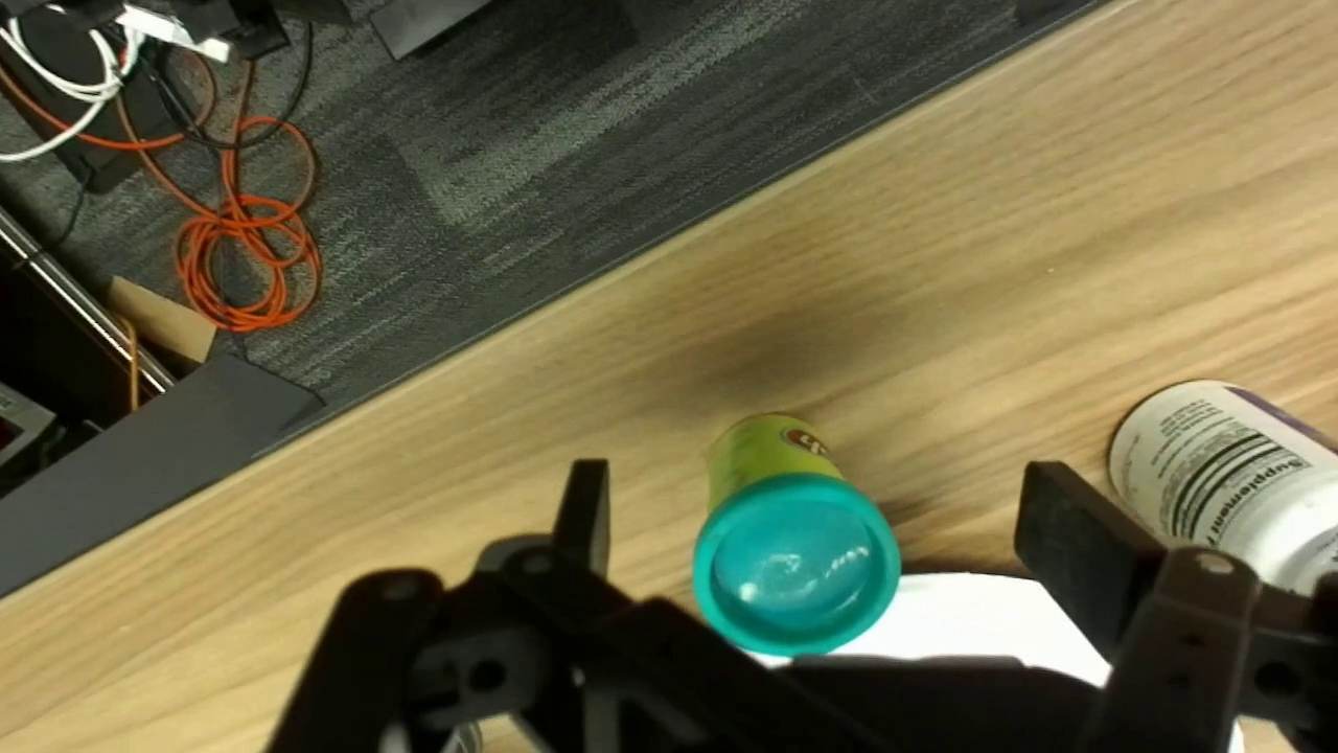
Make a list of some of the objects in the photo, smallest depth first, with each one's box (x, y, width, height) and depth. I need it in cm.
1. white supplement bottle: [1109, 381, 229, 214]; 19.4 cm
2. white cable: [0, 19, 144, 144]; 118.4 cm
3. orange cable: [138, 62, 184, 271]; 127.0 cm
4. brown cardboard piece: [106, 277, 110, 86]; 133.1 cm

